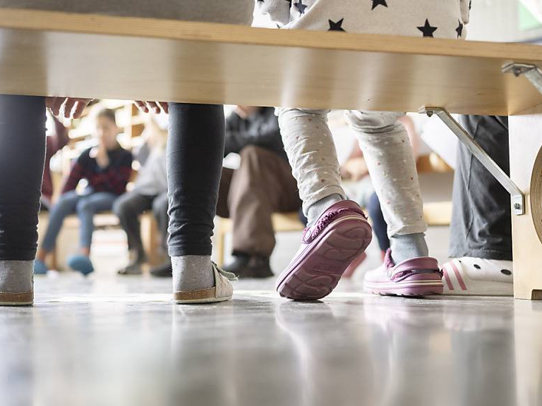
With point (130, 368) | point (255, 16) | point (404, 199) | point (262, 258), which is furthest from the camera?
point (255, 16)

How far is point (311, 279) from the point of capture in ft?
3.04

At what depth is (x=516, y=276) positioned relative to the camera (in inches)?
39.7

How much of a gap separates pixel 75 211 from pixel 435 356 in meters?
3.71

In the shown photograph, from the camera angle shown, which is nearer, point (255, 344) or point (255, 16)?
point (255, 344)

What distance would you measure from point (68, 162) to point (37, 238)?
436cm

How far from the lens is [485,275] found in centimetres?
115

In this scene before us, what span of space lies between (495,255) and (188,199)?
635mm

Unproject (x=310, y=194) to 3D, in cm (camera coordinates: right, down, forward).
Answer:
(6, -1, 97)

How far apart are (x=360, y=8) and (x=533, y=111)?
0.33 meters

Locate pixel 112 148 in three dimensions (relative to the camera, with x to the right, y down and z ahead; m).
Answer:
(-1.00, -0.34, 3.92)

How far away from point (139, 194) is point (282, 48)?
292cm

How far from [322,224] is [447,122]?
11.1 inches

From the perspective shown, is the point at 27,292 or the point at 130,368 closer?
the point at 130,368

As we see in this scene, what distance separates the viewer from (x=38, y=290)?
1.60 metres

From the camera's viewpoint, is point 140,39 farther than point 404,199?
No

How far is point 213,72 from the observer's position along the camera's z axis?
0.81 m

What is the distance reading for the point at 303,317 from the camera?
68 centimetres

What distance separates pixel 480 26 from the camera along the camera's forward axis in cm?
298

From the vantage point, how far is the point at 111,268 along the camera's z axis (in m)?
4.78

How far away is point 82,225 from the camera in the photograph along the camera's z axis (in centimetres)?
368

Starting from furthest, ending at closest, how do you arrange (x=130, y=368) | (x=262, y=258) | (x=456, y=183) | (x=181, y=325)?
(x=262, y=258), (x=456, y=183), (x=181, y=325), (x=130, y=368)

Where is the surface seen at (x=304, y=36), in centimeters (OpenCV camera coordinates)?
(4, -19, 71)
